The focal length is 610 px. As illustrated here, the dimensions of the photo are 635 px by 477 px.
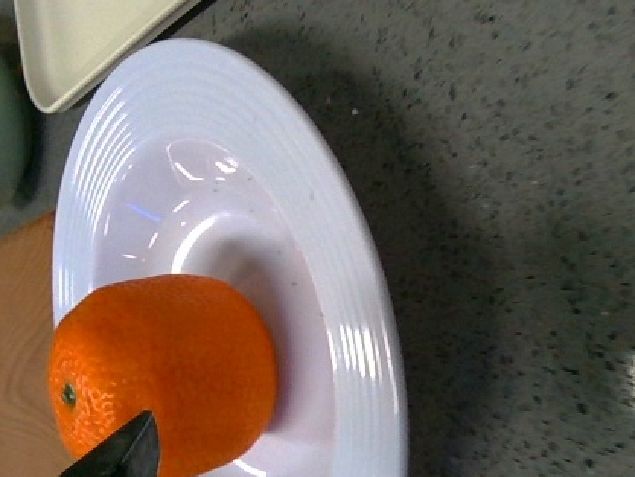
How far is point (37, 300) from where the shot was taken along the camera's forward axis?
38.3 centimetres

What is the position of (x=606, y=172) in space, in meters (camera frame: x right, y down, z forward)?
(0.064, -0.014, 0.133)

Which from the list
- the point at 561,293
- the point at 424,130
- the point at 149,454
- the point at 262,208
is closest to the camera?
the point at 149,454

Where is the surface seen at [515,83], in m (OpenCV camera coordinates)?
(0.048, -0.038, 0.149)

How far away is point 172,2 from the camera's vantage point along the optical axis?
24.4 cm

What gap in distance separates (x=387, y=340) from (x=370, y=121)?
0.072 metres

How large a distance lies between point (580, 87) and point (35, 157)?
356mm

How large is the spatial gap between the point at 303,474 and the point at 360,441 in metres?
0.058

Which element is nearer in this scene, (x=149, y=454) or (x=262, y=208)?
(x=149, y=454)

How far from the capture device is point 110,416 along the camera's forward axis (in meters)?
0.177

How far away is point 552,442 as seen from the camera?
0.471 ft

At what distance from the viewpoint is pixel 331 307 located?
0.159 m

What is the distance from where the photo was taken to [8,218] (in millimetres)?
457

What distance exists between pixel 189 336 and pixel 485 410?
91 mm

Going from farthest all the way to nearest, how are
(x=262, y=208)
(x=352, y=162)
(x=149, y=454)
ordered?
(x=262, y=208), (x=352, y=162), (x=149, y=454)

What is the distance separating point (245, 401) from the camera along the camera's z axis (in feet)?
0.638

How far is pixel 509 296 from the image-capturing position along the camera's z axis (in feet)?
0.495

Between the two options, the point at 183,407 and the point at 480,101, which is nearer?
the point at 480,101

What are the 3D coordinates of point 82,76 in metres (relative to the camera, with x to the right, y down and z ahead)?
(-0.122, -0.083, 0.329)

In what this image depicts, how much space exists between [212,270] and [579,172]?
0.494 ft

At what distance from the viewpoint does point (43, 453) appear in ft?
1.319

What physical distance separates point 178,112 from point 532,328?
0.132 meters
